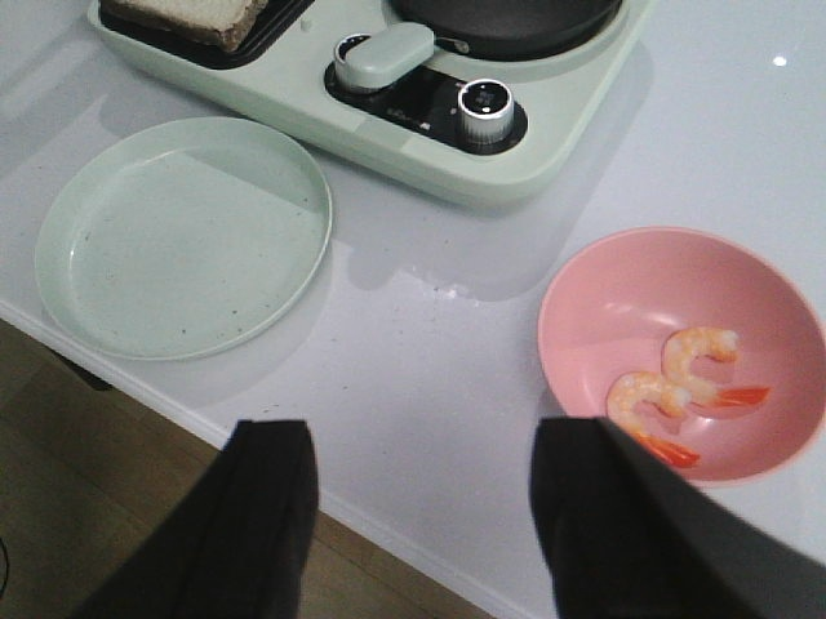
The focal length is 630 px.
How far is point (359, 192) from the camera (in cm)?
43.1
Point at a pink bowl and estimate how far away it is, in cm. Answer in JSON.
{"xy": [643, 284], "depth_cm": 35.2}
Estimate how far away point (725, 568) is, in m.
0.070
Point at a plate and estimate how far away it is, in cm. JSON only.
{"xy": [187, 237], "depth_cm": 41.6}
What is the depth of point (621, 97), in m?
0.463
